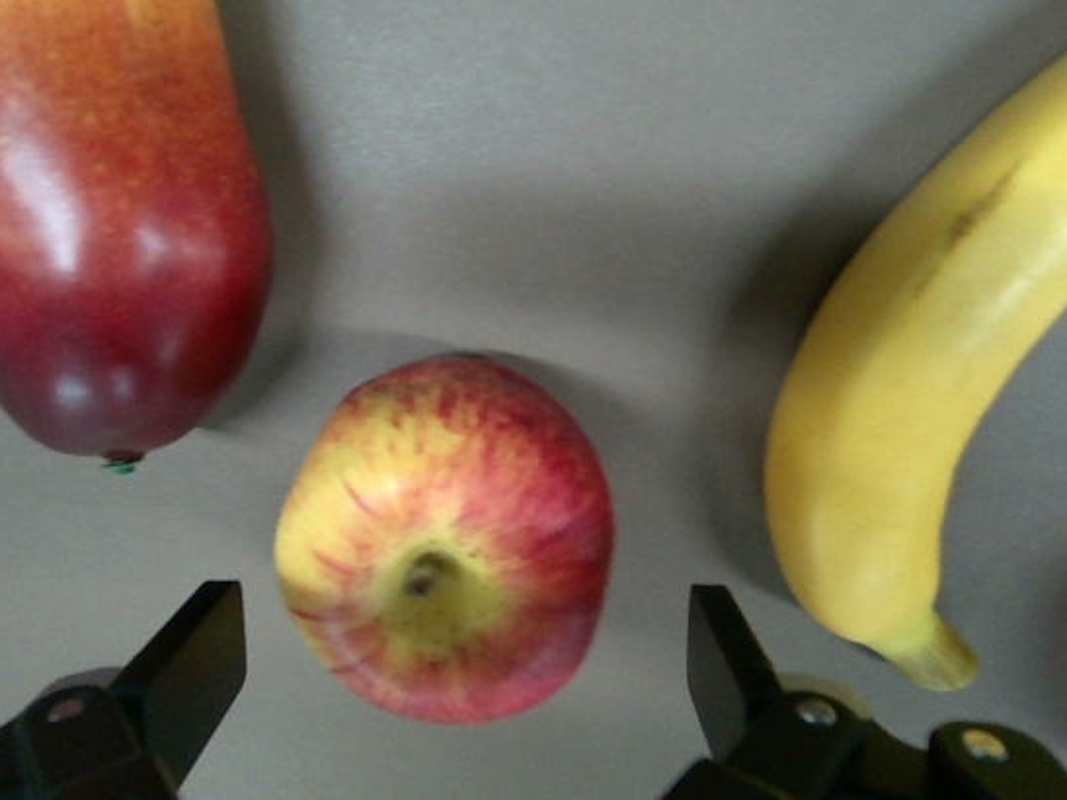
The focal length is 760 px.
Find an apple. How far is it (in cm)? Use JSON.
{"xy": [443, 545], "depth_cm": 14.3}
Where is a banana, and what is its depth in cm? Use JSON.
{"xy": [1017, 223], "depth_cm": 14.8}
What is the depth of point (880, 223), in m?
0.187
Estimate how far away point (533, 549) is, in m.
0.143
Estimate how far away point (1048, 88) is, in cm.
15.6
